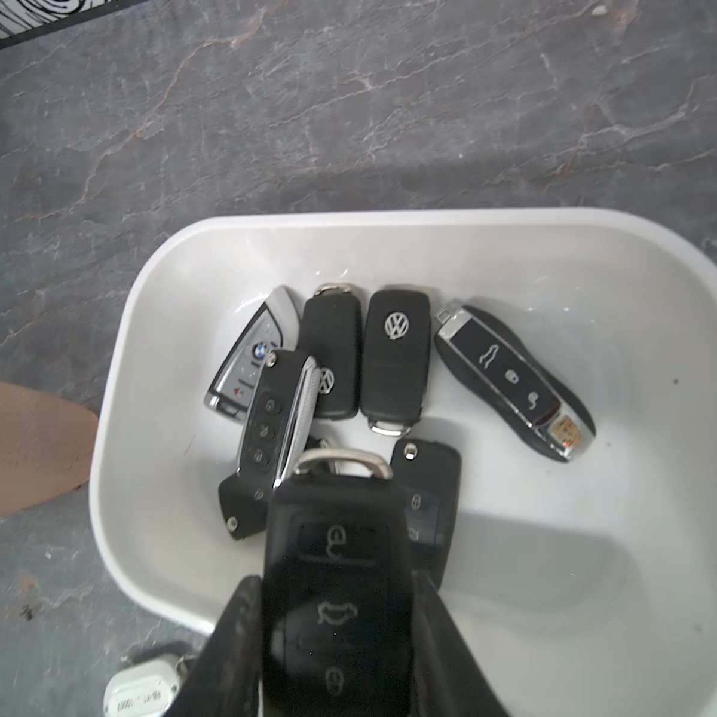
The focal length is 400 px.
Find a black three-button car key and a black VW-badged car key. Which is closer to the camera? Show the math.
Black three-button car key: pixel (339, 573), depth ~ 8.2 cm
Black VW-badged car key: pixel (331, 315), depth ~ 21.5 cm
Depths: 8.2 < 21.5
Closer to the camera: black three-button car key
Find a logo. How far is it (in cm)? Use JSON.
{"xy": [395, 322], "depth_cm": 20.2}
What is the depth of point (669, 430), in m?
0.16
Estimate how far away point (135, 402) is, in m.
0.20
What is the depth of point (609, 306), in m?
0.17
